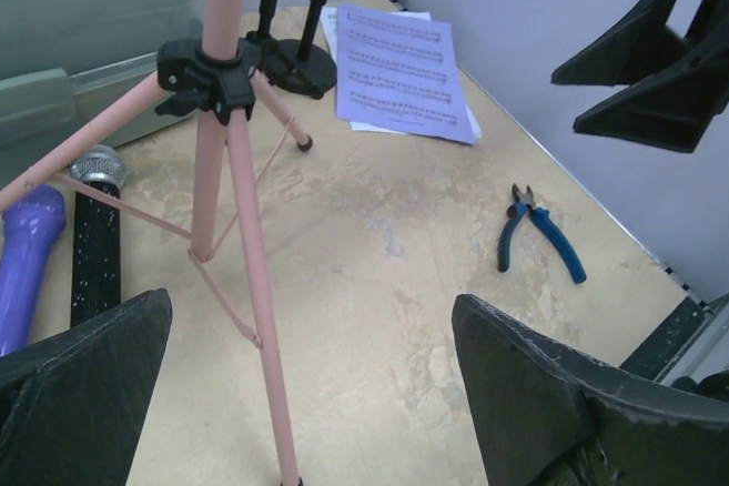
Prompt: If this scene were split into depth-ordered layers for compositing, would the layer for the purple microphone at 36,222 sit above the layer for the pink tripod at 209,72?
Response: no

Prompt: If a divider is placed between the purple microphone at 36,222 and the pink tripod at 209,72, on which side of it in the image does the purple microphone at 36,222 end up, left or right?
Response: left

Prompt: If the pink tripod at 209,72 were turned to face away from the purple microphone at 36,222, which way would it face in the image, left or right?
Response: right

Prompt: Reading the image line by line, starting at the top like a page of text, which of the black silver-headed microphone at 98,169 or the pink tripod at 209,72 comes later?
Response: the black silver-headed microphone

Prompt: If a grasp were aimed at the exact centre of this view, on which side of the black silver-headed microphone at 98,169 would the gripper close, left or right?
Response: right

